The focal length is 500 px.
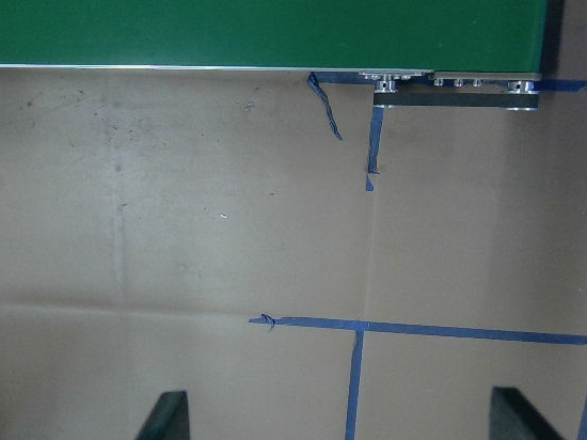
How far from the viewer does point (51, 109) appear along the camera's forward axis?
1.565 feet

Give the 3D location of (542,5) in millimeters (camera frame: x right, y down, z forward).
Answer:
(182, -156, 360)

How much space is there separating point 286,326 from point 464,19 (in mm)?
323

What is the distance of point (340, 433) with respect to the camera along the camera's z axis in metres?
0.532

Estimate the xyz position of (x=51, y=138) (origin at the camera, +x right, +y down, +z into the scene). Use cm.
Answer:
(-23.4, -7.9, 48.4)

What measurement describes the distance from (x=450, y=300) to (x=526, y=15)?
0.861 ft

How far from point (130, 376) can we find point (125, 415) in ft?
0.164

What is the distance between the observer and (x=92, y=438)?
559mm

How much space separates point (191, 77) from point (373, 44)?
176 mm

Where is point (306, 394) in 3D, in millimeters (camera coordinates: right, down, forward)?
(14, 185, 524)

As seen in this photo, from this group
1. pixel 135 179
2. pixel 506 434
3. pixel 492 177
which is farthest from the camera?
pixel 135 179

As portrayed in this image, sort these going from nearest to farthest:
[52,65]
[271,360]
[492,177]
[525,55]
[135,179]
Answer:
[525,55], [52,65], [492,177], [135,179], [271,360]

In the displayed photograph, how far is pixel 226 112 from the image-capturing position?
464mm

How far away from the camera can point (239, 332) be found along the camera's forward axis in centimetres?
51.4

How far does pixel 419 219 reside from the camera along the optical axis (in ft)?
1.548

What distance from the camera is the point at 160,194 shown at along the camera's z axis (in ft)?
1.600

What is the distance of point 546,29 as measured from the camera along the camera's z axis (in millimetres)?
424

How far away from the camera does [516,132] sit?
1.464ft

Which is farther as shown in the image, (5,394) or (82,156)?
(5,394)

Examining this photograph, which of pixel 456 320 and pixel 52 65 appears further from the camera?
pixel 456 320

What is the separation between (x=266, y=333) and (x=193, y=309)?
7.9 centimetres

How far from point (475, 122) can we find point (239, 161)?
220 millimetres

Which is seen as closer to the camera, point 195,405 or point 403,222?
point 403,222
